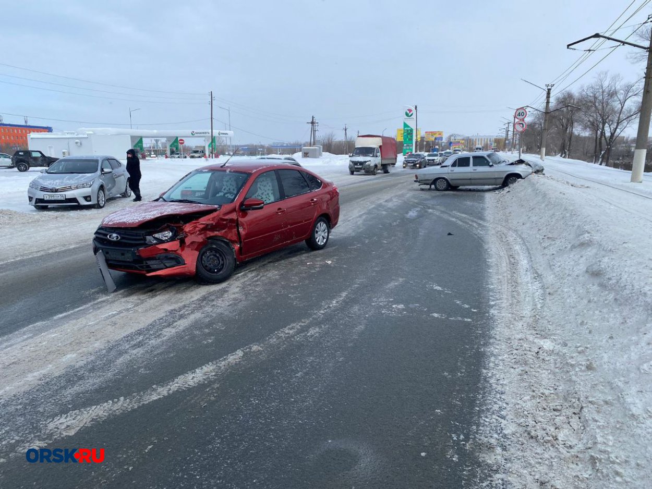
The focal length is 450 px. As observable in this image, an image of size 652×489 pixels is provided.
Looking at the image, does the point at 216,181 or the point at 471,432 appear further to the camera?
the point at 216,181

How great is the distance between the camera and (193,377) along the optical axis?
12.5 feet

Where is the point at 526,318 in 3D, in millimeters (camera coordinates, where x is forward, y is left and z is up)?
(5102, -2269, -843)

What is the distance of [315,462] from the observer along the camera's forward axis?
111 inches

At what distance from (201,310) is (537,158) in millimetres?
57183

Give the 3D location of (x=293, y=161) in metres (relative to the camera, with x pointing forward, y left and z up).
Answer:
(19.78, 1.43, 3.64)

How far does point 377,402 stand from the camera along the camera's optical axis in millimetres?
3486

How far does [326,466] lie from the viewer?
2791 mm

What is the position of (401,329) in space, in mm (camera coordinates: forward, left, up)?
(4859, -814, -921)

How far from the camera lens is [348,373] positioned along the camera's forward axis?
3.94 metres

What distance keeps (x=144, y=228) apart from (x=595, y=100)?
7731 cm

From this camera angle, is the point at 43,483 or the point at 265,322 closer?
the point at 43,483

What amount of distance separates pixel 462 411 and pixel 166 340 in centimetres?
291

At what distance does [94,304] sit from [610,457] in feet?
17.9

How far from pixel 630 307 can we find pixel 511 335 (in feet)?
3.66

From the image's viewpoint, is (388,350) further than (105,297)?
No

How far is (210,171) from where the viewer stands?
24.2 ft

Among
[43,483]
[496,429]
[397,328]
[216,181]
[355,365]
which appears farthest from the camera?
[216,181]

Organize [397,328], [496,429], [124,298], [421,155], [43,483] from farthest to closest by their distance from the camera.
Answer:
[421,155]
[124,298]
[397,328]
[496,429]
[43,483]

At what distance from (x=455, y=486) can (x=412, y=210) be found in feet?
39.7

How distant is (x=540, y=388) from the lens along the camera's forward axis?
3.64m

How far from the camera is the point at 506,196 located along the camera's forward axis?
55.3ft

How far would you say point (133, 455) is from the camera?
2.88 meters
